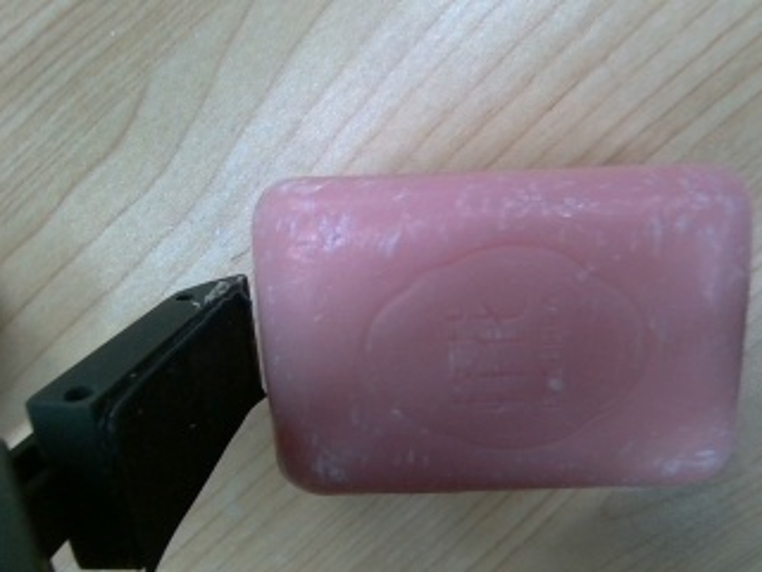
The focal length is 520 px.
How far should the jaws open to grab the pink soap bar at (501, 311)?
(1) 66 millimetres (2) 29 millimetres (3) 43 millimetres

(3)

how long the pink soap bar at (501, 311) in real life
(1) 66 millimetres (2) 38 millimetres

(1)

